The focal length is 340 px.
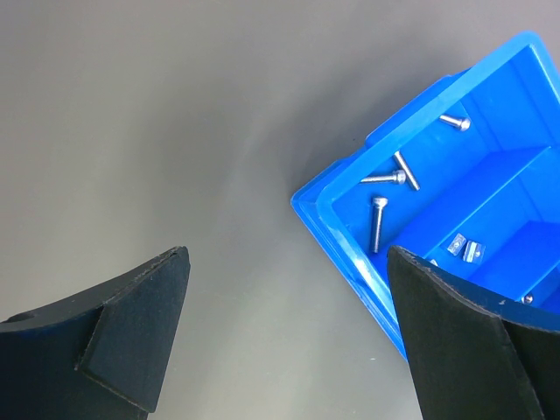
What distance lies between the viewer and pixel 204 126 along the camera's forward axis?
265mm

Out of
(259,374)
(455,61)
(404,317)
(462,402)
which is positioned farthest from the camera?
(455,61)

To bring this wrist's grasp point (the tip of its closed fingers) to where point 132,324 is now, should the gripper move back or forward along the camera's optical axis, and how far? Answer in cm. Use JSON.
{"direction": "back", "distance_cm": 5.2}

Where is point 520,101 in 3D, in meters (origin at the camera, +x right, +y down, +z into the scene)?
(0.180, -0.083, 0.258)

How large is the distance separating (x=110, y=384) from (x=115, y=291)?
0.023m

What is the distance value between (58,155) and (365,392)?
1.056ft

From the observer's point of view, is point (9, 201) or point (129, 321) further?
point (9, 201)

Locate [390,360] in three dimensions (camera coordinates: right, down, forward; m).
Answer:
(0.099, 0.140, 0.315)

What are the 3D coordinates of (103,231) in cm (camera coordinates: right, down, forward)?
(-13.5, 1.6, 25.4)

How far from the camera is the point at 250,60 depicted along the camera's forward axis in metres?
0.270

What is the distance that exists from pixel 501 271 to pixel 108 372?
1.055 feet

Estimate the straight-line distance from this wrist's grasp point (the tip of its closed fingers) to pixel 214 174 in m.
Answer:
0.141

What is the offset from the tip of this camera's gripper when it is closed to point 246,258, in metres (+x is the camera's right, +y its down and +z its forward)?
(-0.032, 0.020, 0.130)

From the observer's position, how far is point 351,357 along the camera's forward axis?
30.5 centimetres

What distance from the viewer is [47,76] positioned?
239 millimetres

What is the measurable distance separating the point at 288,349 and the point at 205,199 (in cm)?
14.6

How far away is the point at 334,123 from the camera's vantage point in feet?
0.948

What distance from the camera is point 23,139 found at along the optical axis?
0.782 ft

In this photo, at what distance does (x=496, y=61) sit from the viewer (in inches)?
8.71

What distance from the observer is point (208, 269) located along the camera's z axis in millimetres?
273

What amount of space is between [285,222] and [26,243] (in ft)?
0.628

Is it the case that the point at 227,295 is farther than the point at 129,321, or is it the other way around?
the point at 227,295

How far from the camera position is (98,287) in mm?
98

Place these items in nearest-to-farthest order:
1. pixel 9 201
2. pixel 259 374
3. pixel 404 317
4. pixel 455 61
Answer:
pixel 404 317, pixel 9 201, pixel 259 374, pixel 455 61

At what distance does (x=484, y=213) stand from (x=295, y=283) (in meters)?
0.190

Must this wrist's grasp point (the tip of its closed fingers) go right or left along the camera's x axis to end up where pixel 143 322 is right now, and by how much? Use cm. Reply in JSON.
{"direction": "left", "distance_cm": 4.4}

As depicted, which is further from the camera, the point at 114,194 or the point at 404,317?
the point at 114,194
